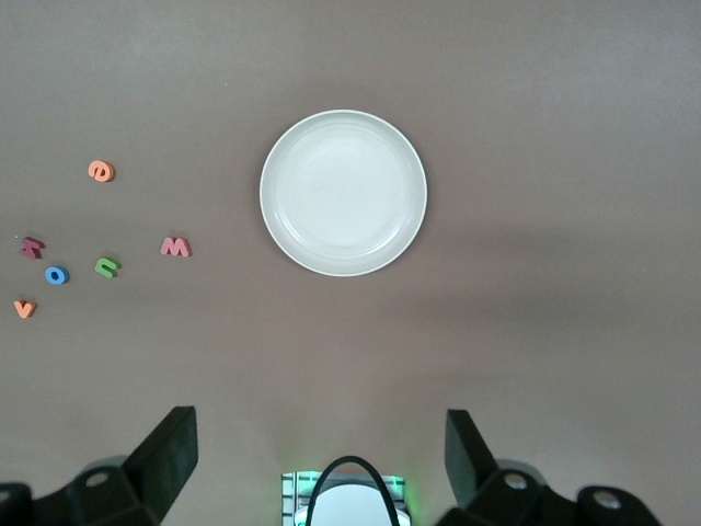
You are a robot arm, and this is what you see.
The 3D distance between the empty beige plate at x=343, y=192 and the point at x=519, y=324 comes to 11.9 in.
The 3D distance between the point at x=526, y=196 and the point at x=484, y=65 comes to 6.4 in.
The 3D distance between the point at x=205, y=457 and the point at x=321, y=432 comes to 7.5 in.
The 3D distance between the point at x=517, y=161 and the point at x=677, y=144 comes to 7.5 in.
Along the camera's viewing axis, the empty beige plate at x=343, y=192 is 20.6 in out.
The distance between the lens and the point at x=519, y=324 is 22.8 in.
